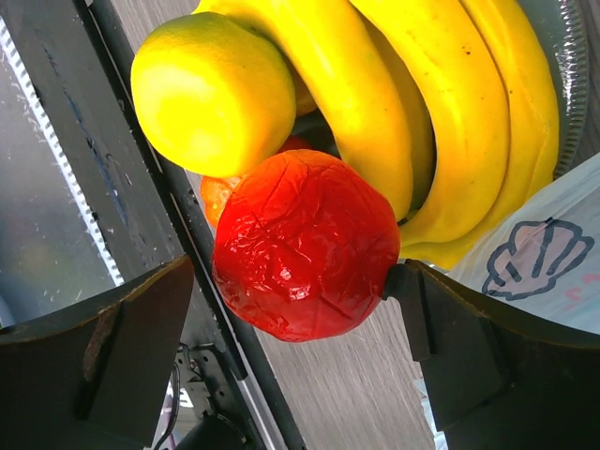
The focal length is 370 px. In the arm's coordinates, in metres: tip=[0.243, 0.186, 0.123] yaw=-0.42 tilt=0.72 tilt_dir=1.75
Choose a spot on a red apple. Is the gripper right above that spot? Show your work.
Red apple: pixel (305, 244)
Where the gripper would land: (294, 268)
Error right in the picture ≈ 0.012 m
Error up in the picture ≈ 0.018 m
Picture right, in the arm's axes = (cos(yaw), sin(yaw)) = (cos(-0.42), sin(-0.42)) = (0.913, -0.408)
Picture up, in the arm's axes = (-sin(yaw), cos(yaw)) = (0.408, 0.913)
Move = error right × picture right + error up × picture up = 0.012 × (0.913, -0.408) + 0.018 × (0.408, 0.913) = (0.018, 0.012) m
Target = tip + move = (0.243, 0.186) + (0.018, 0.012) = (0.261, 0.198) m
Distance to move = √(0.018² + 0.012²) = 0.022 m
Lined up (within 0.02 m)? 0.022 ≥ 0.02, so no
